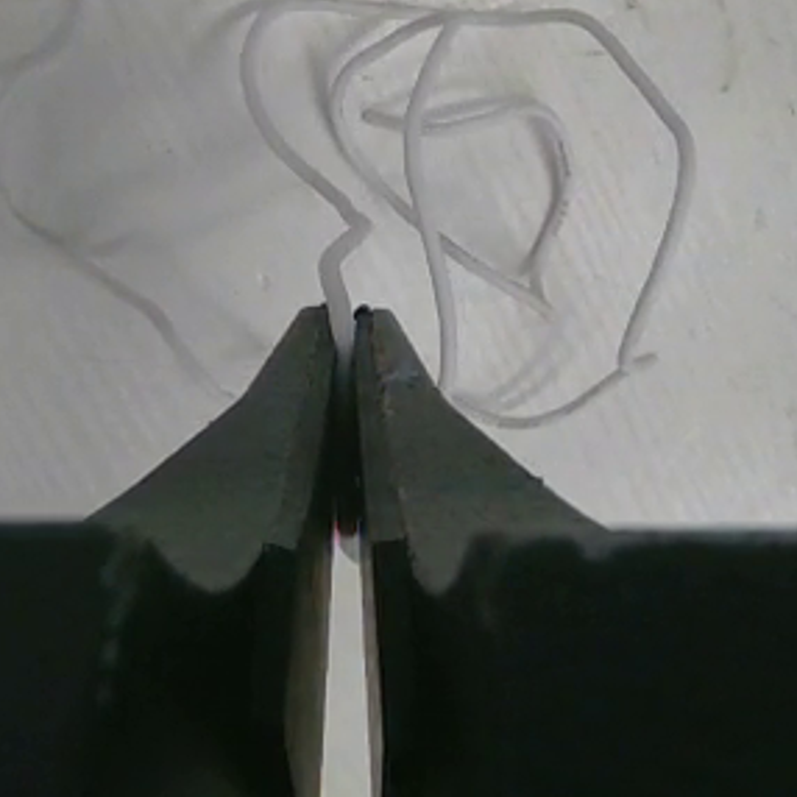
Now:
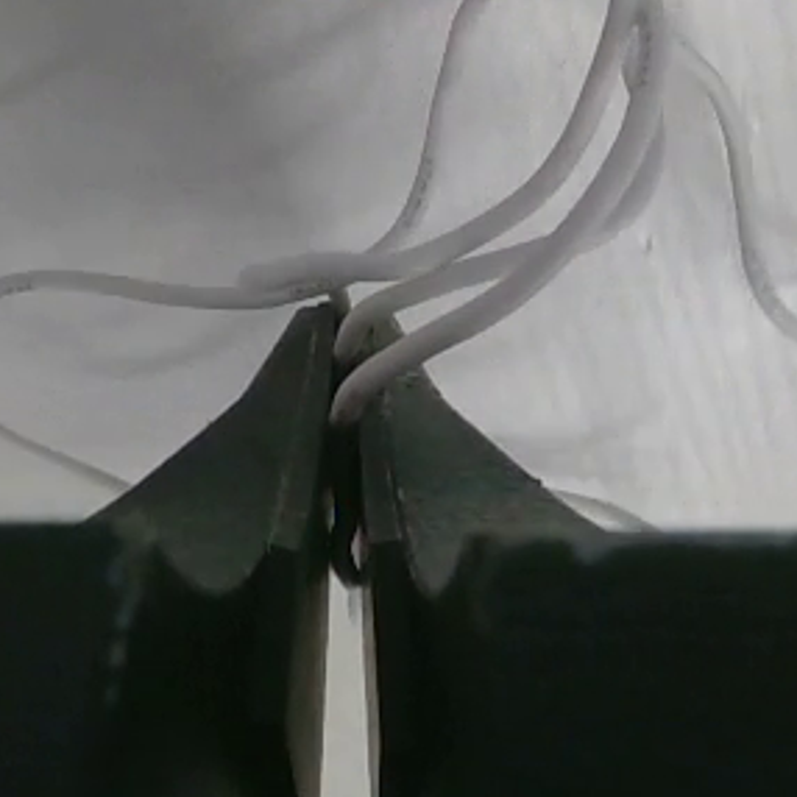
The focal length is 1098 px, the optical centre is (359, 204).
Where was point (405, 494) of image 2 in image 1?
on the gripper
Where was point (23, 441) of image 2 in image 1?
out of view
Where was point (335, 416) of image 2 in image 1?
on the gripper
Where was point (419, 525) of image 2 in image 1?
on the gripper
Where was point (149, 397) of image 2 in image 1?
out of view
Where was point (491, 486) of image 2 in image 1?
on the gripper
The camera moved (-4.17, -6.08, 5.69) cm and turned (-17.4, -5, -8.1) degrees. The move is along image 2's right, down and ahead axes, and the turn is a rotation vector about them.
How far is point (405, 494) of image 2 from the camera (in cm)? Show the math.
Match in image 1: it moves with the camera, so can't triangulate
Estimated depth ≈ 8.3 cm
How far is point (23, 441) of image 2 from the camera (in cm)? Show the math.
Match in image 1: out of view, so can't triangulate
Estimated depth ≈ 18.9 cm
